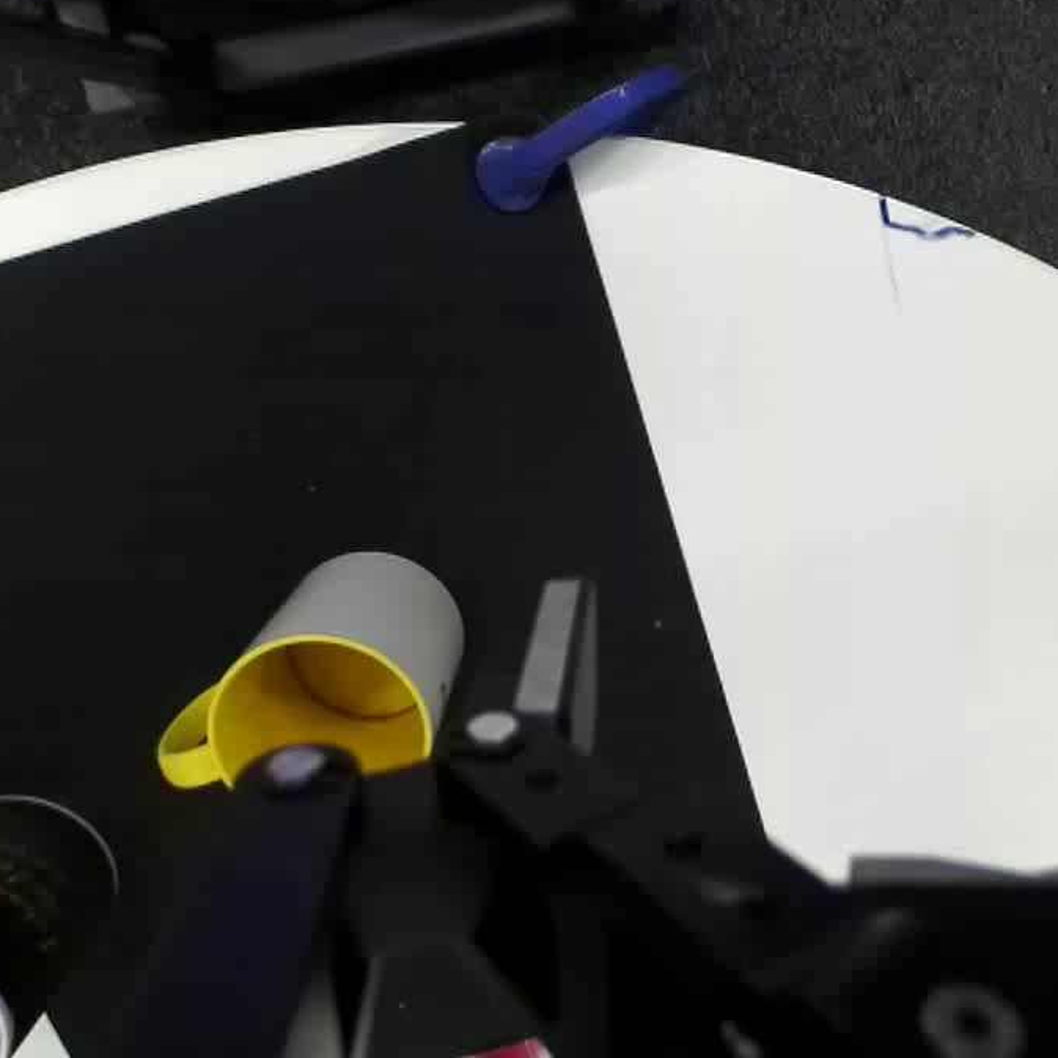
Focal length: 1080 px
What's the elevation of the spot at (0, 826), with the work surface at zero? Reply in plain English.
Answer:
It's 2.7 centimetres up.
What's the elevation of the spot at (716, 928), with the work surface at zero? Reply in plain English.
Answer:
Its height is 39.1 centimetres.
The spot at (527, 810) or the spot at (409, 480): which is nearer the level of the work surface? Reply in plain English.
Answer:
The spot at (409, 480) is lower.
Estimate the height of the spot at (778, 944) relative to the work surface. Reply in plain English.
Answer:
It's 39.3 centimetres up.
